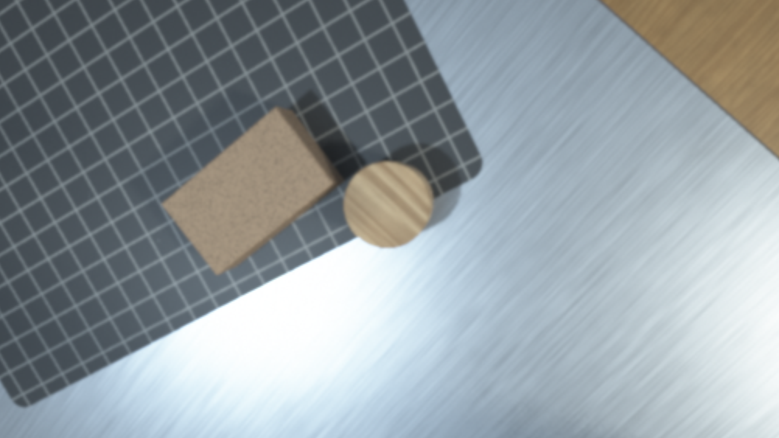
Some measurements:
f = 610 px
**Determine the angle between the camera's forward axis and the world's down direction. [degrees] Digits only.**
9

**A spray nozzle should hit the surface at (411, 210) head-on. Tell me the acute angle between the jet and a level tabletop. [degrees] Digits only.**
90

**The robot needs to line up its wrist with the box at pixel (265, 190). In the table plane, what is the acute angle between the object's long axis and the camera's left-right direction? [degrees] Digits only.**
37

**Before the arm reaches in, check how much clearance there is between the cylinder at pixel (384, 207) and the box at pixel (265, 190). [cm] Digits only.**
0.8

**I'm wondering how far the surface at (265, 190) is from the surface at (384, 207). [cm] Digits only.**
7.0

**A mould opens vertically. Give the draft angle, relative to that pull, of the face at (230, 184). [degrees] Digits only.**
90

